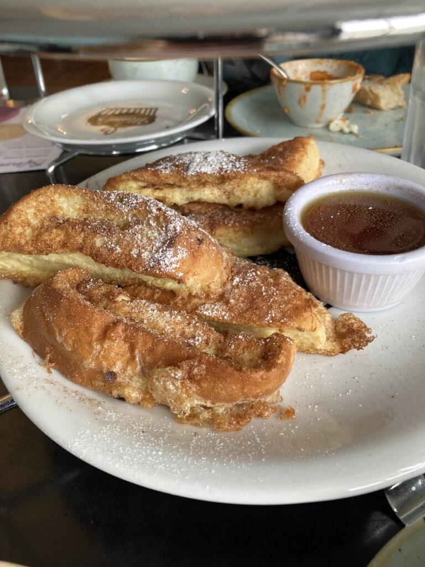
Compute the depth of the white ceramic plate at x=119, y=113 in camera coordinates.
Roughly 65.2cm.
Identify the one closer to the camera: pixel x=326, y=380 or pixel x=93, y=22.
Pixel x=93, y=22.
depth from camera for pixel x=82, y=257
Roughly 44.7cm.
